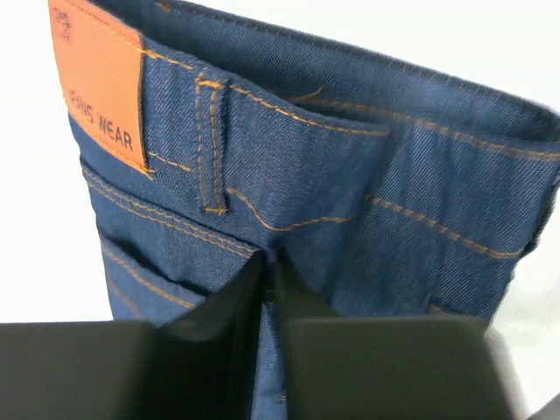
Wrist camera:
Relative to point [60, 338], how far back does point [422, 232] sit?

0.100 m.

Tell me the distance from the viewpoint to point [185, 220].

0.154 m.

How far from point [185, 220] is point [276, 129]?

0.066 m.

